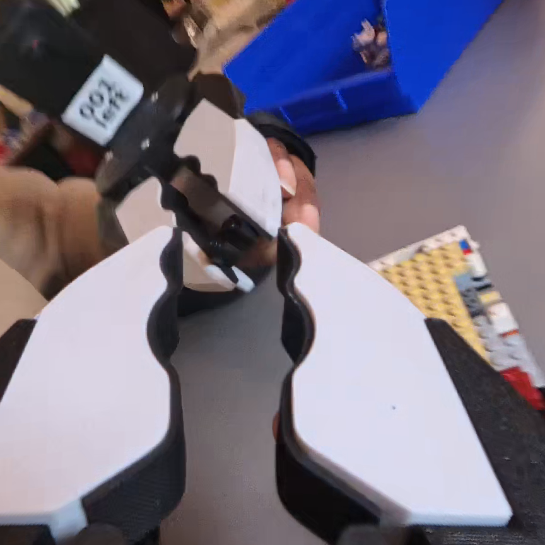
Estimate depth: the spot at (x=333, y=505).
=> 7 centimetres
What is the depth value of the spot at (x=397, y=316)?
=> 10 centimetres
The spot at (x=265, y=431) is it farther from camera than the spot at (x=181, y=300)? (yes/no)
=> No
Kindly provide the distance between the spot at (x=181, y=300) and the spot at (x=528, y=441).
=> 34 centimetres
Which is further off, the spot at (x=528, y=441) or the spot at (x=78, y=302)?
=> The spot at (x=78, y=302)
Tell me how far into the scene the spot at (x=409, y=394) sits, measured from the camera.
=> 8 centimetres
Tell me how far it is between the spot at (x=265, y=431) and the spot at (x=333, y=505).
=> 22 centimetres
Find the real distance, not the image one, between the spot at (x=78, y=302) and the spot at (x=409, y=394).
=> 6 centimetres
